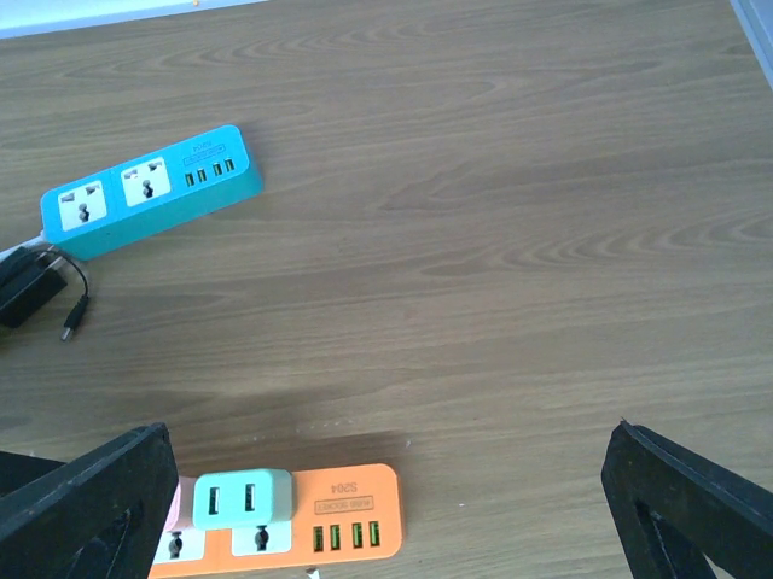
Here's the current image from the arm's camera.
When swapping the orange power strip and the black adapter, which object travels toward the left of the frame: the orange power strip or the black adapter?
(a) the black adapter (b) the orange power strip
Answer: (b)
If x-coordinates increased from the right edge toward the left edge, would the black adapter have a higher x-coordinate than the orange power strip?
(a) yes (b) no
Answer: (a)
